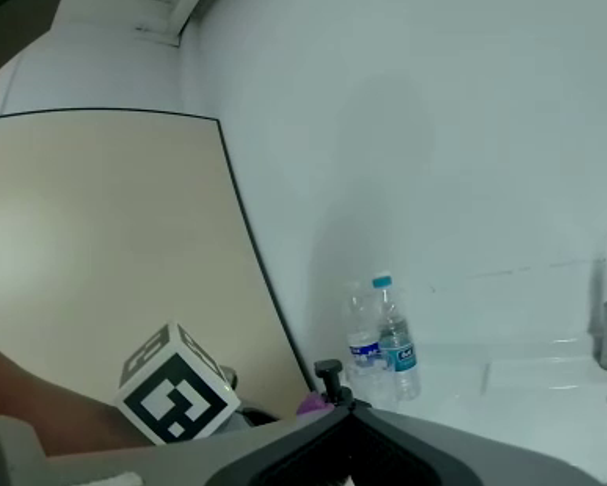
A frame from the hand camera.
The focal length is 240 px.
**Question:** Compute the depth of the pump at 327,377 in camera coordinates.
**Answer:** 26.8 cm

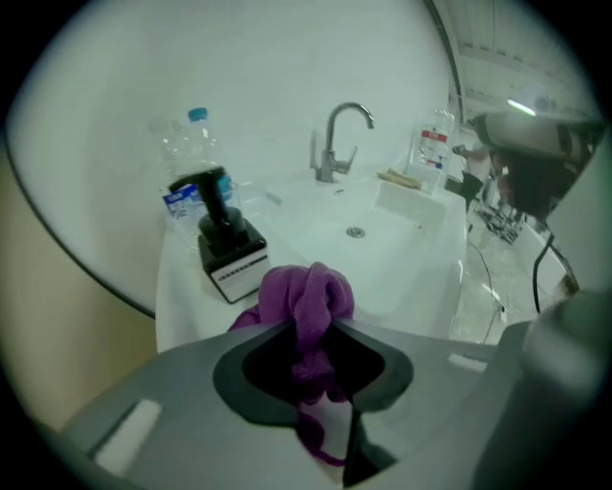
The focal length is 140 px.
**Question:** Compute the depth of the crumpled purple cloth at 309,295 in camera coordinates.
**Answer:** 9.3 cm

